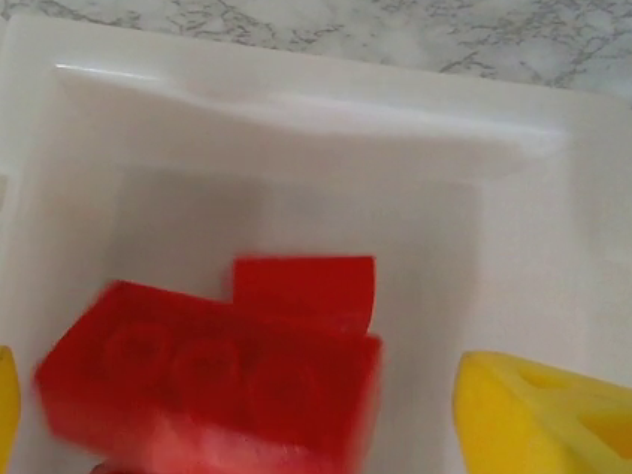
> If I jog the gripper right, will it be heading toward the red lego at (x=324, y=290)?
yes
> Hey, the place where the glossy studded red brick at (x=241, y=408) is: how would the red lego at (x=324, y=290) have to move to get there, in the camera's left/right, up/down and forward/back? No need to be exact.
left: 0.02 meters / down: 0.01 meters / back: 0.04 meters
